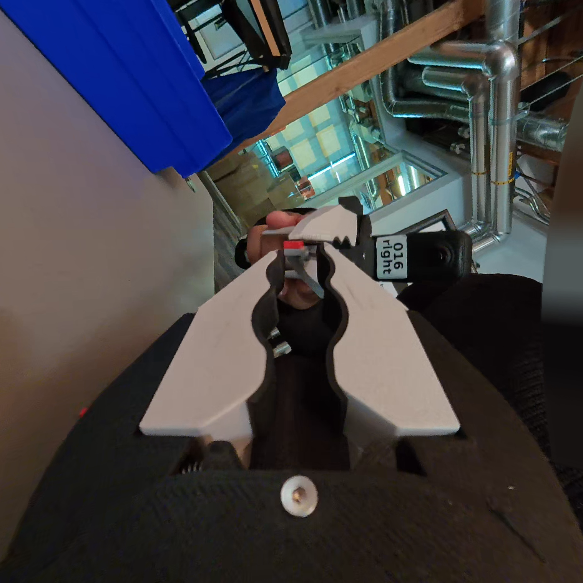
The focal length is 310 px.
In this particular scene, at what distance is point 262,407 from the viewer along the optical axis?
7.2cm

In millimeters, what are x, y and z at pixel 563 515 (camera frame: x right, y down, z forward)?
(46, 37, 51)

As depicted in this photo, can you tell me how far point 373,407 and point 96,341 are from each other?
0.532ft

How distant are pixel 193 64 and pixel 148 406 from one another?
1.744 ft

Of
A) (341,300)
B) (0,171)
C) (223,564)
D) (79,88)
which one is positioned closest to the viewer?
(223,564)

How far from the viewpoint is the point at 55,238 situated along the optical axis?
0.18 metres

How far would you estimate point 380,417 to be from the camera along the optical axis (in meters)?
0.07

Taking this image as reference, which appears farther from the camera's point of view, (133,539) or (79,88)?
(79,88)

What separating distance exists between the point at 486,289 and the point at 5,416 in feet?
1.31

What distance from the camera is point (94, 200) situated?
233 mm

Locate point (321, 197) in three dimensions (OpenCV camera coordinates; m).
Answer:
(0.416, -1.277, 4.112)

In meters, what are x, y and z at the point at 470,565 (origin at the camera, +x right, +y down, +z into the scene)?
(0.025, 0.038, 0.043)

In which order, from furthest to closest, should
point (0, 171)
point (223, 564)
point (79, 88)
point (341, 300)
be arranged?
point (79, 88) → point (0, 171) → point (341, 300) → point (223, 564)

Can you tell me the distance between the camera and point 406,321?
9.2 centimetres

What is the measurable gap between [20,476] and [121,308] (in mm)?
107

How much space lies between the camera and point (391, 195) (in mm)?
4602

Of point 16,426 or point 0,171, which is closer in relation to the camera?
point 16,426

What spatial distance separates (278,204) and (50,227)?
4681 mm

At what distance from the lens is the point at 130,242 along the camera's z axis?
25.2 centimetres

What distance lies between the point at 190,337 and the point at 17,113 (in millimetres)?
221

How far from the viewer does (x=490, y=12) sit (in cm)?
205.5

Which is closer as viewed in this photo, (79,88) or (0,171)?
(0,171)

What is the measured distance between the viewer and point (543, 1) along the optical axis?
1.90m
